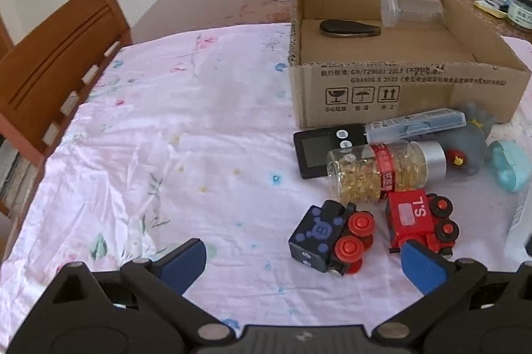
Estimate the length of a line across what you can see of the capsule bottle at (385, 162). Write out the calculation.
True span ≈ 3.6 cm
Opposite edges: (383, 144), (390, 192)
Apparent span = sqrt((390 - 383)^2 + (192 - 144)^2) = 49 px
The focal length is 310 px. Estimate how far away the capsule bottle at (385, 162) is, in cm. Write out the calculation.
Distance = focal length * true span / apparent span = 310 * 3.6 / 49 = 22.8 cm
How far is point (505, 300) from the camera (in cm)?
6.4
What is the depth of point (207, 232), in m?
0.233
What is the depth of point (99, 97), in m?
0.356
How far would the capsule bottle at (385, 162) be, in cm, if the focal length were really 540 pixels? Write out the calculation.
Distance = focal length * true span / apparent span = 540 * 3.6 / 49 = 39.7 cm
